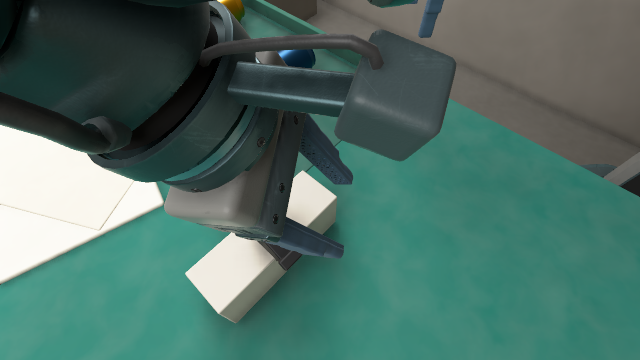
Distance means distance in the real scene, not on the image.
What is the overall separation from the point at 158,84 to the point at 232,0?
689 mm

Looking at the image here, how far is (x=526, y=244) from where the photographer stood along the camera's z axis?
16.04 inches

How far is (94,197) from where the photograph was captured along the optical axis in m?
0.448

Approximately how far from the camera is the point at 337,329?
355 millimetres

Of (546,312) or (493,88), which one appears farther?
(493,88)

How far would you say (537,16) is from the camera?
4.480 ft

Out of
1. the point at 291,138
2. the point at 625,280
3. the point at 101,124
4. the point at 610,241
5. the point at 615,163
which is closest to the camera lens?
the point at 101,124

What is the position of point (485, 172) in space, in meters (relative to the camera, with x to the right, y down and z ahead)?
(0.257, -0.012, 0.471)

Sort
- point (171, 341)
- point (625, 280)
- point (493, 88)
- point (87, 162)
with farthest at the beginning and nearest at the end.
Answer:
point (493, 88)
point (87, 162)
point (625, 280)
point (171, 341)

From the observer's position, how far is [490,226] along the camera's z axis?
1.385ft

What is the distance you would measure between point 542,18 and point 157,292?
1774 millimetres

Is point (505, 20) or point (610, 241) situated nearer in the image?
point (610, 241)

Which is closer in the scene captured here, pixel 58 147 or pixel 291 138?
pixel 291 138

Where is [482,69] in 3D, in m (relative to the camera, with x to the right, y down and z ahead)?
(0.906, -0.616, 1.689)

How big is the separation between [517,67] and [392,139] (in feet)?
6.142

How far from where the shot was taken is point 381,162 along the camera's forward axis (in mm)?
484

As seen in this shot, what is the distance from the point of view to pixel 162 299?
1.233 ft

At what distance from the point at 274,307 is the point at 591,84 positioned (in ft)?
5.758

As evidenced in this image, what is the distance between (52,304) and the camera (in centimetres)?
37.5

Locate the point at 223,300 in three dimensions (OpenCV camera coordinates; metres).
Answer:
(-0.097, 0.122, 0.306)

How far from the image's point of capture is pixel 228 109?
9.2cm

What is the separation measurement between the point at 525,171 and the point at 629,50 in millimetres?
1309

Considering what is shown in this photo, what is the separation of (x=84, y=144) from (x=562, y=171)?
58.8 centimetres
